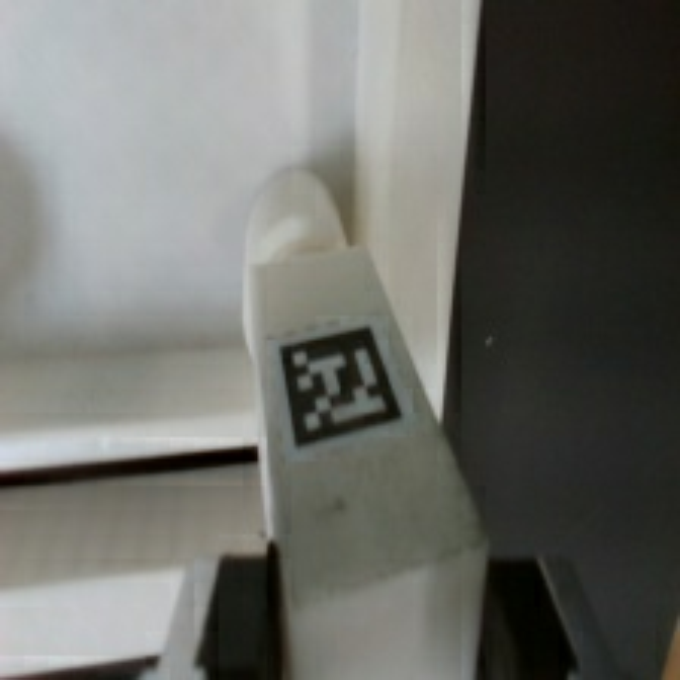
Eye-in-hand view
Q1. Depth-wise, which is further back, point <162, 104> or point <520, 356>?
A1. point <520, 356>

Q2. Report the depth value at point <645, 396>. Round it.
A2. 0.20 m

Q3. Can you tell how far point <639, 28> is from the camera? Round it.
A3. 0.16 m

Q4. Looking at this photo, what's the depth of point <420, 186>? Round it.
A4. 0.13 m

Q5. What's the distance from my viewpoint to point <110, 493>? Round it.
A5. 0.17 m

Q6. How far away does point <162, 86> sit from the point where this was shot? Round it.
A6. 0.14 m

